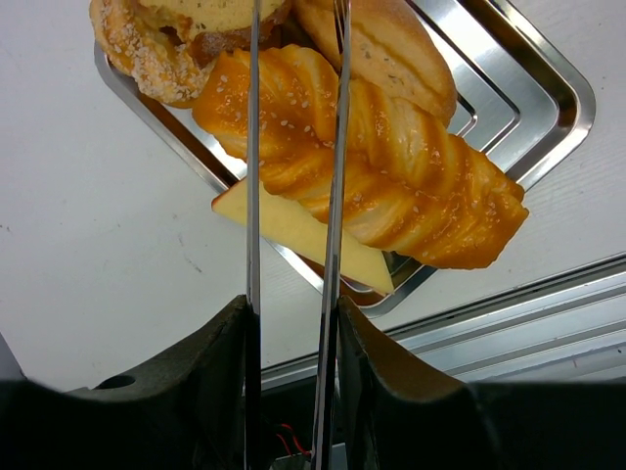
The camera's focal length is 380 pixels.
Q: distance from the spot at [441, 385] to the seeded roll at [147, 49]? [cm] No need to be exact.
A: About 27 cm.
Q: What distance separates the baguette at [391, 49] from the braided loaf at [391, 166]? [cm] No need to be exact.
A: About 8 cm.
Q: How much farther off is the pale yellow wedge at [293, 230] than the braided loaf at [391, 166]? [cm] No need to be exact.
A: About 4 cm.
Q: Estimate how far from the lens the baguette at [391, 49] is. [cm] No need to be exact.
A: About 25 cm.
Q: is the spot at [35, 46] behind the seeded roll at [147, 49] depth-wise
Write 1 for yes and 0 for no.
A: 1
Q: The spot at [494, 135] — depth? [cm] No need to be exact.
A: About 30 cm.
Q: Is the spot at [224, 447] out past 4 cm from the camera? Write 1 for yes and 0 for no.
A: 1
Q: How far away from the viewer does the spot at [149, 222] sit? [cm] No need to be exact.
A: About 37 cm.
